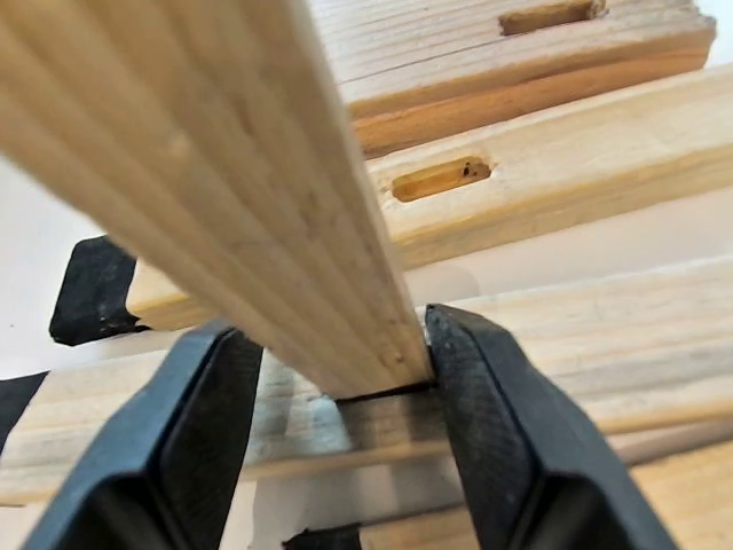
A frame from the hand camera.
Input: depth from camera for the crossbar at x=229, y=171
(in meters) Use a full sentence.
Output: From where the picture was taken, the crossbar at x=229, y=171 is about 0.043 meters away.
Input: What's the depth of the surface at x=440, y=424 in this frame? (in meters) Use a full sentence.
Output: The surface at x=440, y=424 appears at a camera distance of 0.089 meters.
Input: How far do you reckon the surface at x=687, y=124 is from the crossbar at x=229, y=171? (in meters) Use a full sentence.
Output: The segment joining the surface at x=687, y=124 and the crossbar at x=229, y=171 has a length of 0.151 meters.
